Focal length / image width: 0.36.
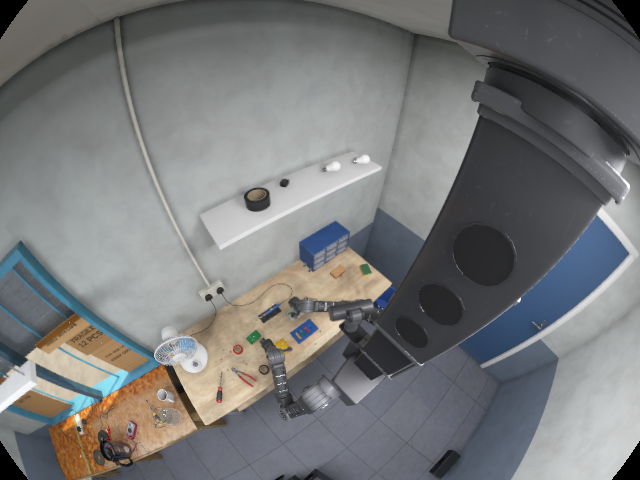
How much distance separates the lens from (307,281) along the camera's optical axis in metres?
1.616

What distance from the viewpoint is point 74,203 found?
0.458m

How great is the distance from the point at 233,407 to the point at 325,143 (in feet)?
5.241

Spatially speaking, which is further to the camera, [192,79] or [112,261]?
[112,261]

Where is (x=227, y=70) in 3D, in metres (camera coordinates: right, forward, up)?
(-0.333, 0.613, 0.610)

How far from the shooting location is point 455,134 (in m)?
1.235

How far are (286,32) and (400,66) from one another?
35.79 inches

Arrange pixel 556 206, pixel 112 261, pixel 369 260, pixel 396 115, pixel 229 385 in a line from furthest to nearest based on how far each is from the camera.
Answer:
pixel 369 260, pixel 396 115, pixel 229 385, pixel 112 261, pixel 556 206

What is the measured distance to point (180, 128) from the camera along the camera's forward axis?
0.640m

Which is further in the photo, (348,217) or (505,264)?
(348,217)

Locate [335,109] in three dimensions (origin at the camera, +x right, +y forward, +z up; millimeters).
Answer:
(83, 1077, 696)

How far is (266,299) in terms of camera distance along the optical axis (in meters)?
1.497

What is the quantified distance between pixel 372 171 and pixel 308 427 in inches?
83.12

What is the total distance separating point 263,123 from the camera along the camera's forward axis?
869mm

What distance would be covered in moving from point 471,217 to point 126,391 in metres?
2.061

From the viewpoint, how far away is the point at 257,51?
24.72 inches

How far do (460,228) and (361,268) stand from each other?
1.474 meters

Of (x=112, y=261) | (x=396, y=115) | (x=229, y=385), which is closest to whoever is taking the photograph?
(x=112, y=261)

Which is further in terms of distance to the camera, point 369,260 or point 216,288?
point 369,260

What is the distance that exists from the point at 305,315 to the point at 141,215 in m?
1.122

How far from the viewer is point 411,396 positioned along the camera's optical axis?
1727mm

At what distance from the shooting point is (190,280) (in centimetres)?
109.4

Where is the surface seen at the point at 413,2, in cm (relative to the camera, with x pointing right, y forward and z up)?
(30.9, 40.7, 78.4)
